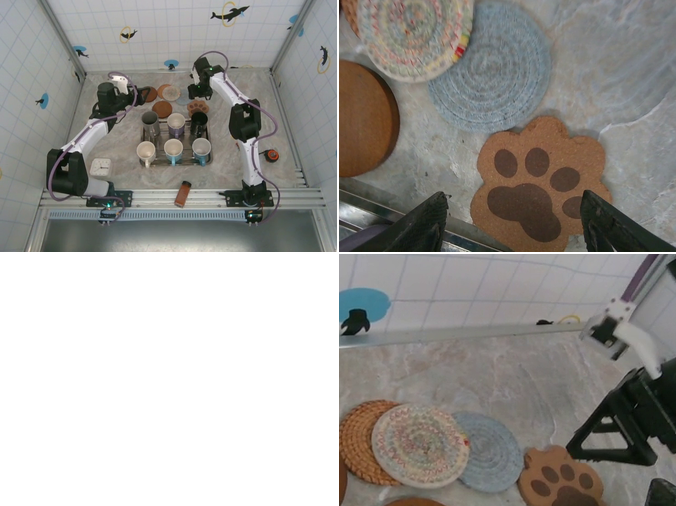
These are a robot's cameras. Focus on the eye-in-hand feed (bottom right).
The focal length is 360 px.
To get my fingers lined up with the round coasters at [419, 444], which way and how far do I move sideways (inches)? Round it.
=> Left 3 inches
